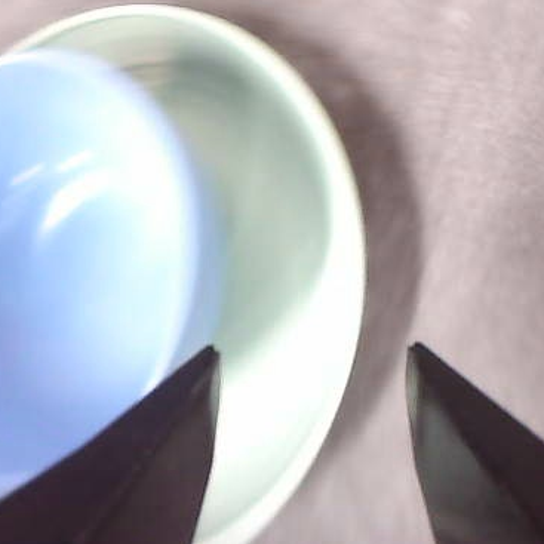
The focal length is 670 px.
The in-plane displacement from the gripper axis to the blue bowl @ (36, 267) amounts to 10.3 cm to the left and 4.0 cm down.
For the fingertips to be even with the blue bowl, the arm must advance 12.2 cm.
